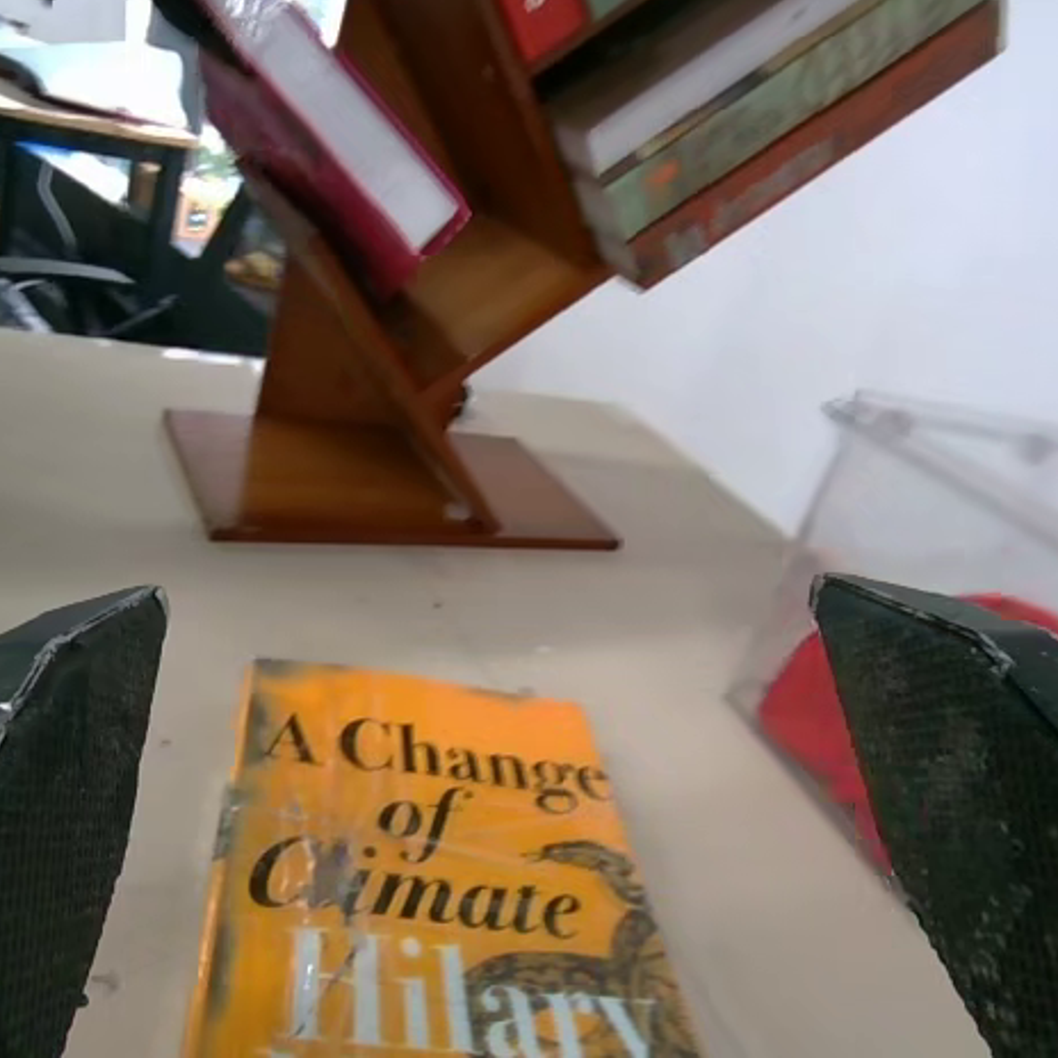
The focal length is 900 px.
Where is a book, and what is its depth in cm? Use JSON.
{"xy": [429, 892], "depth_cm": 30.0}
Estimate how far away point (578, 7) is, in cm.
45.3
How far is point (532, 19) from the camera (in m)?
0.45
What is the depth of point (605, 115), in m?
0.45
